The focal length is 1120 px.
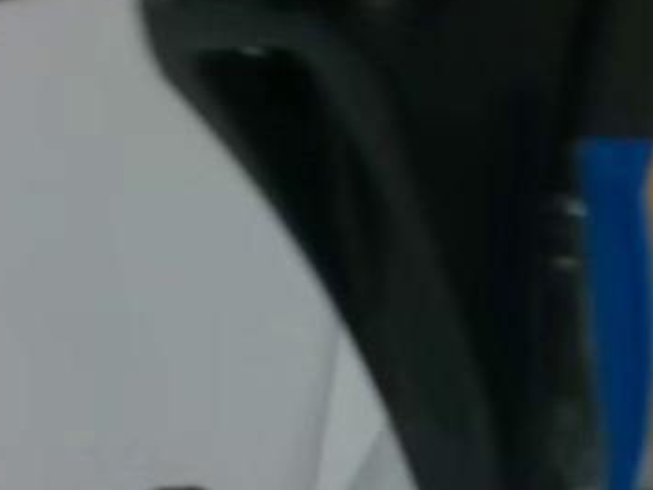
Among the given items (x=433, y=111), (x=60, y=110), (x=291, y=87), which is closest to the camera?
(x=433, y=111)

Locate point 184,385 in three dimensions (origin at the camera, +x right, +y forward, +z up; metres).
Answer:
(-0.064, 0.517, -0.064)

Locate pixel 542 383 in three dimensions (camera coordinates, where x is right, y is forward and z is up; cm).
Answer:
(2.4, 12.5, -1.6)

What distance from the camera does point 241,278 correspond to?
0.52 metres

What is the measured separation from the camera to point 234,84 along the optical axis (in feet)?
0.42

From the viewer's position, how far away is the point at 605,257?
117 mm

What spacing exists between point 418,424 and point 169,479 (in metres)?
0.40

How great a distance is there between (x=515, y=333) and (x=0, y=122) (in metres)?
0.39

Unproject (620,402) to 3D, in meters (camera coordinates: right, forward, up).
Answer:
(0.032, 0.121, -0.017)

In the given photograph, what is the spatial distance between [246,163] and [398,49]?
37mm

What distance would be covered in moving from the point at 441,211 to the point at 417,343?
2.3 cm

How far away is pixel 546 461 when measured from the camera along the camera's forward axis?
0.423 feet

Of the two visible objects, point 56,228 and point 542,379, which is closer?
point 542,379

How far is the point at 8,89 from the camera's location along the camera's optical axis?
0.47 m

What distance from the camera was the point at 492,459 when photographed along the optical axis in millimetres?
128

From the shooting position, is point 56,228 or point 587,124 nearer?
point 587,124

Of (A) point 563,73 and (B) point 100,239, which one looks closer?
(A) point 563,73

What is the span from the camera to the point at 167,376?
514 mm

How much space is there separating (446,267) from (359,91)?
0.071ft

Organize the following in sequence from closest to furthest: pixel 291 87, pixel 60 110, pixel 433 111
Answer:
pixel 433 111
pixel 291 87
pixel 60 110

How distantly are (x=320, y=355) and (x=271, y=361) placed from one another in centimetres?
2.5

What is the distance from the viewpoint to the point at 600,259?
0.386ft

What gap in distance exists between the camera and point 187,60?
0.13 m
